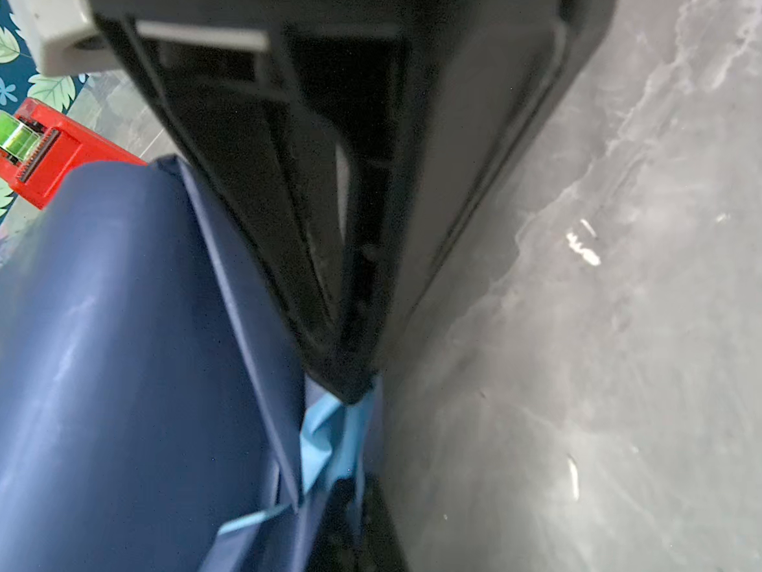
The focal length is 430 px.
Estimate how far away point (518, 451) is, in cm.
10.5
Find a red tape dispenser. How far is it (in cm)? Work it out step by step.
Position in the image: (44, 157)
Edge pixels: (31, 203), (78, 123)
Size in the image = sqrt((78 - 31)^2 + (203 - 123)^2) = 93 px
Physical size: about 4.8 cm
Depth = focal length * physical size / size in the image = 430 * 4.8 / 93 = 22.2 cm
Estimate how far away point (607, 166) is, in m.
0.125
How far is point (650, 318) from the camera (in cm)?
10.2
